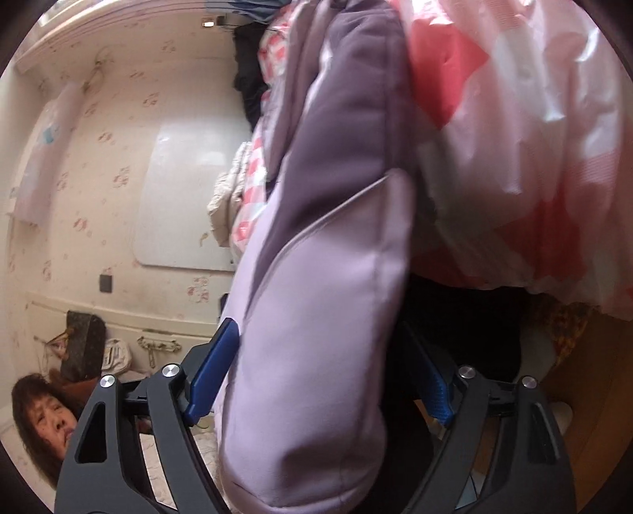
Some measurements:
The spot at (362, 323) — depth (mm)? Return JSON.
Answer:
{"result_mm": 75}
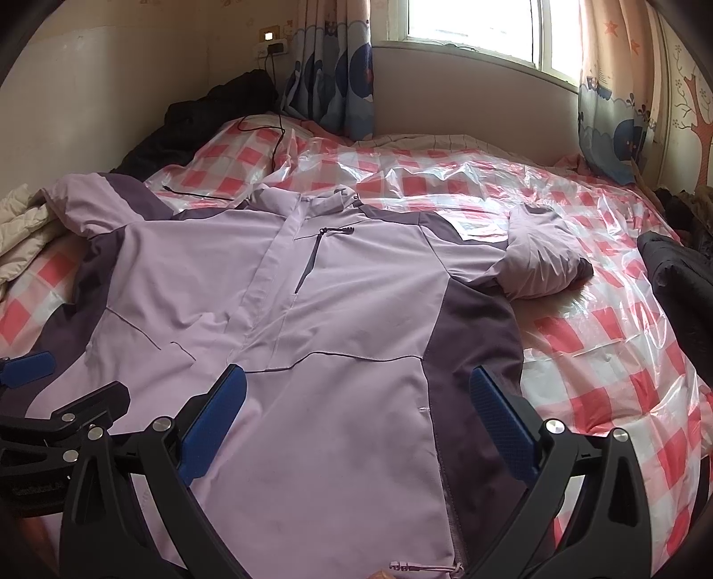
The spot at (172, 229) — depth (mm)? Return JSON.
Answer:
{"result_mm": 313}
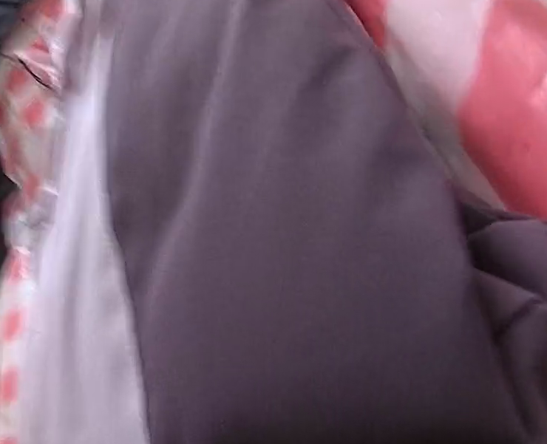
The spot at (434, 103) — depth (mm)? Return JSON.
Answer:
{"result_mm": 131}
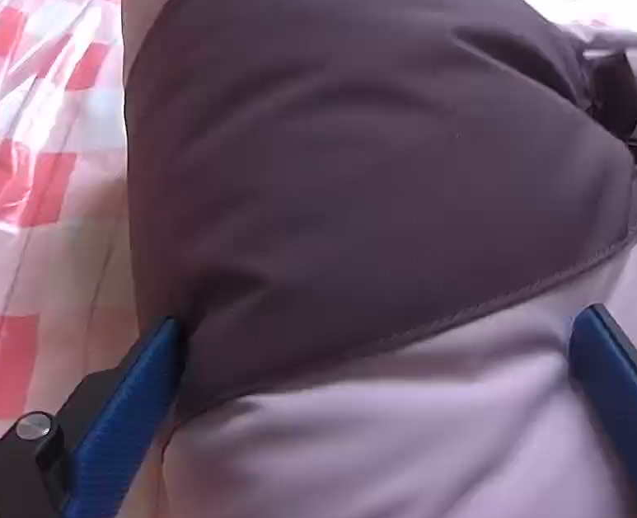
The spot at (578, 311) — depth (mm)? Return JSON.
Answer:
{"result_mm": 109}
